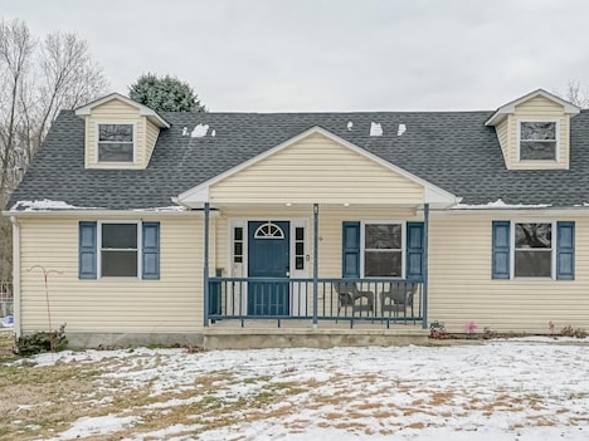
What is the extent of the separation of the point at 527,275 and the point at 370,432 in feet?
24.3

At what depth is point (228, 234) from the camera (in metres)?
12.8

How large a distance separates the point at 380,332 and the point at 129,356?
16.0ft

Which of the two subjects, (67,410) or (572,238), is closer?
(67,410)

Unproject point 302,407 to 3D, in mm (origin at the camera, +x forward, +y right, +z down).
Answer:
(7146, 103, 2281)

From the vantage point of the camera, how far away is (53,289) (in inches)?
498

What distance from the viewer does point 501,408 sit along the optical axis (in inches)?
267

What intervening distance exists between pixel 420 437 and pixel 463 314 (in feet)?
22.1

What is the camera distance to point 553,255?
39.5ft

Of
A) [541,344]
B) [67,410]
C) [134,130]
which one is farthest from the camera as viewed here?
[134,130]

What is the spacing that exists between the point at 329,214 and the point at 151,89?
49.3 ft

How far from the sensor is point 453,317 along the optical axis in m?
12.3

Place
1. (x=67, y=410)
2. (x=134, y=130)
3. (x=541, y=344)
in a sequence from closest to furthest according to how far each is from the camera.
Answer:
(x=67, y=410), (x=541, y=344), (x=134, y=130)

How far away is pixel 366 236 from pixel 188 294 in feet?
13.1

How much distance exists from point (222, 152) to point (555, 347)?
850 centimetres

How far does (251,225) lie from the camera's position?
12.9m

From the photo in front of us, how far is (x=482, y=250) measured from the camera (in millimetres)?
12226

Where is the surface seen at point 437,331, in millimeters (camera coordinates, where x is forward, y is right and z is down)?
(12065, 2980, 2310)

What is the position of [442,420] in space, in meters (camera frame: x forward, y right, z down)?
(6.46, 1.65, 2.23)

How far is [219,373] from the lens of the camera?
30.9 feet

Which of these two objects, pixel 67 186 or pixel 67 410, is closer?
pixel 67 410

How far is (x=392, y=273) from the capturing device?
12.5 m
